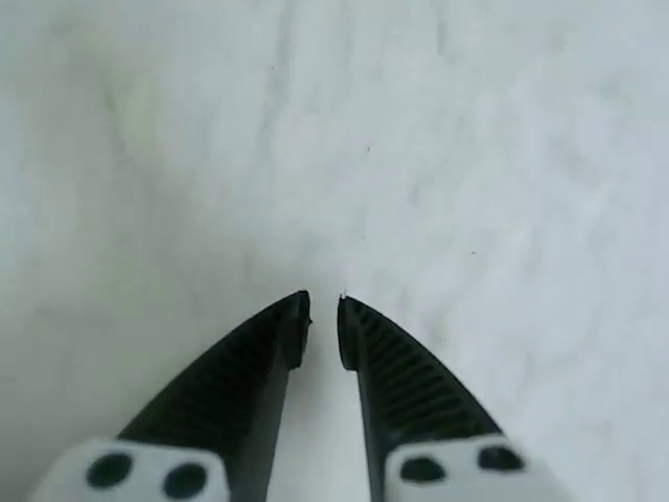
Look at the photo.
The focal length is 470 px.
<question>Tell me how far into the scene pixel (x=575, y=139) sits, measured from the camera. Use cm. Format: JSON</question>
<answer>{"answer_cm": 14.9}</answer>
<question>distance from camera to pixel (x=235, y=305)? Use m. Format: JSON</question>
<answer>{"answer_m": 0.138}</answer>
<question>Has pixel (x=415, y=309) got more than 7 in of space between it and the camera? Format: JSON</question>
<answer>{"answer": false}</answer>
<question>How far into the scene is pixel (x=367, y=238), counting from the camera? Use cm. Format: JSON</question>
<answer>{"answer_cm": 14.2}</answer>
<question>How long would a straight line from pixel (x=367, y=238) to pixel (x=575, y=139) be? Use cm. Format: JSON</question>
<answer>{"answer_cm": 7.3}</answer>
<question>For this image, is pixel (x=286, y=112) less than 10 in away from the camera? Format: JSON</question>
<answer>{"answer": true}</answer>
